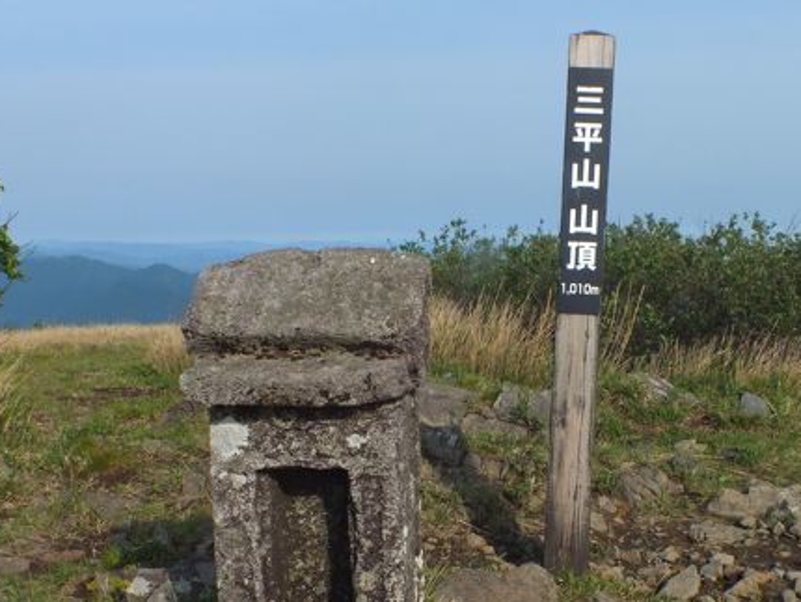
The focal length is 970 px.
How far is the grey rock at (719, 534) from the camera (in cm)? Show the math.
Endpoints: (688, 531), (749, 539)
Real size ≈ 35.9 cm
Size in pixels = √((749 - 688)² + (539 - 531)²) = 62 px
Distance = focal length · real size / size in pixels = 970 · 35.9 / 62 = 561.7 cm
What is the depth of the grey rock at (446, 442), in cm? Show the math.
Endpoints: (420, 447), (466, 447)
Real size ≈ 31.2 cm
Size in pixels = 466 - 420 = 46 px
Distance = focal length · real size / size in pixels = 970 · 31.2 / 46 = 657.9 cm
